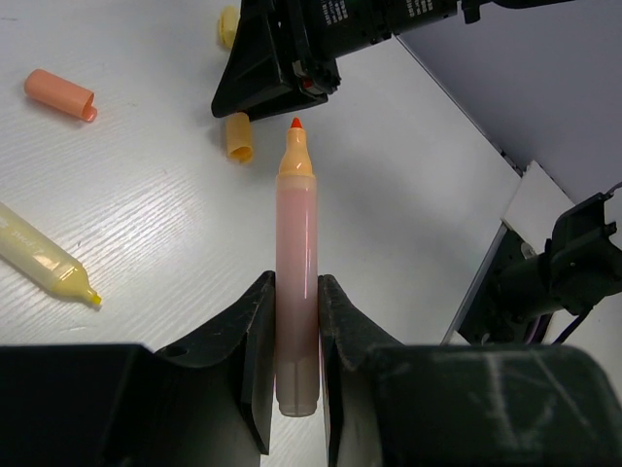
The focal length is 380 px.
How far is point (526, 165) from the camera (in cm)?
63.3
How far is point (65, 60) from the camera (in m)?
0.30
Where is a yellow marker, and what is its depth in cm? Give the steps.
Pixel: (26, 248)
Edge pixels: (31, 278), (56, 245)
Size in the image = sqrt((56 - 31)**2 + (278 - 245)**2) = 41 px
Physical size ~ 2.4 cm
Depth = focal length * physical size / size in the image = 380 * 2.4 / 41 = 22.2 cm
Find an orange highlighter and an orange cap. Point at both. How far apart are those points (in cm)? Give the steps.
Orange highlighter: at (296, 189), depth ~ 13.0 cm
Orange cap: at (44, 87), depth ~ 27.0 cm
Gap across the image ~ 20.9 cm
Depth gap = 27.0 - 13.0 = 14.0 cm
Straight-line distance = sqrt(gap across the image**2 + depth gap**2) = sqrt(20.9**2 + 14.0**2) = 25.2 cm
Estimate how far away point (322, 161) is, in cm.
39.7
